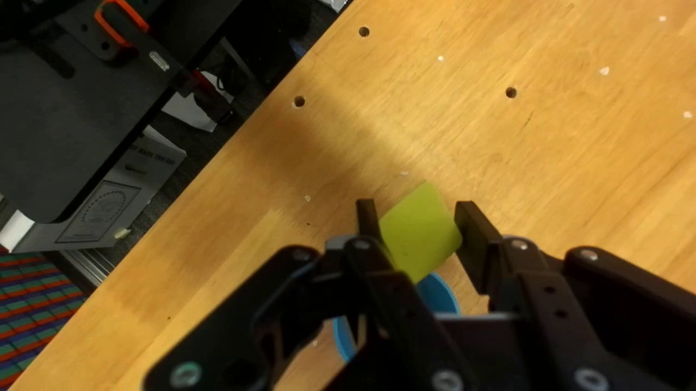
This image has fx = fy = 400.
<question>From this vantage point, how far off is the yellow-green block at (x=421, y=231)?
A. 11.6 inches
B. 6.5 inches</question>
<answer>B</answer>
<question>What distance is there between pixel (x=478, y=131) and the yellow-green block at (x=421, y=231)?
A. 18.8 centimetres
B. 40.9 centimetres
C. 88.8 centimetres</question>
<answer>A</answer>
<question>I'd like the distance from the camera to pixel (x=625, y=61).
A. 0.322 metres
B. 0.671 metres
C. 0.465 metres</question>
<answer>A</answer>
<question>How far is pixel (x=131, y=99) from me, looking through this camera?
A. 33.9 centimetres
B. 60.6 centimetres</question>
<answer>A</answer>
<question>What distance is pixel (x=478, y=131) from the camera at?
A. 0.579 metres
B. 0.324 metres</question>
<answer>B</answer>
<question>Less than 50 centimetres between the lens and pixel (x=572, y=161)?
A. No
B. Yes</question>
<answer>B</answer>
